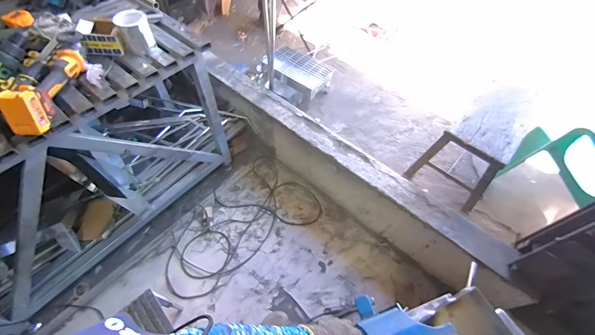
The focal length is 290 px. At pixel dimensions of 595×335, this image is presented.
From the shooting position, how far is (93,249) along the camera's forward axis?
4.281ft

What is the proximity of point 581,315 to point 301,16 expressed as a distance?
217.6cm

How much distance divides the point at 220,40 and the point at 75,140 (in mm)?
1339

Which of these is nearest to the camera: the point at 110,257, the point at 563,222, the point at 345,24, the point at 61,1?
the point at 563,222

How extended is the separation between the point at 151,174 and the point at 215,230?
1.446 ft

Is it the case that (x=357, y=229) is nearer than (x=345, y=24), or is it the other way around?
(x=357, y=229)

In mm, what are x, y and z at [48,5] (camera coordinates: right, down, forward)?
(-994, -648, 1141)

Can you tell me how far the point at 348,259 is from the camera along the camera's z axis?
1.49m

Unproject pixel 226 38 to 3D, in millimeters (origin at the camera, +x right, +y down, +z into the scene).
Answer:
(-506, -912, 2026)

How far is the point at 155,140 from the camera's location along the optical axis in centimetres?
164.9

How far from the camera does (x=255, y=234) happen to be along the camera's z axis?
154.9cm

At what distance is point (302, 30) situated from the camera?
6.806 ft

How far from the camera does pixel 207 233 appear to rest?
5.048 feet

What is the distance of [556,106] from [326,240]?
65.79 inches

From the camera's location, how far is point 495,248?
1.13 m

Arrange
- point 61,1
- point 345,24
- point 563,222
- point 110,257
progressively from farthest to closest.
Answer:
point 345,24 → point 110,257 → point 61,1 → point 563,222

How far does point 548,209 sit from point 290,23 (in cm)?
189.3

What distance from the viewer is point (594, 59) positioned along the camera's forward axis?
5.425 feet

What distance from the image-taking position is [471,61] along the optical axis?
2.07 meters

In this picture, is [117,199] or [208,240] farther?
[208,240]

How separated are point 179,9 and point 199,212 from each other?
1583mm

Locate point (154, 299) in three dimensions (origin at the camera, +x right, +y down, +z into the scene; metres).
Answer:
(-0.511, 0.473, 1.020)

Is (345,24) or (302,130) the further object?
(345,24)
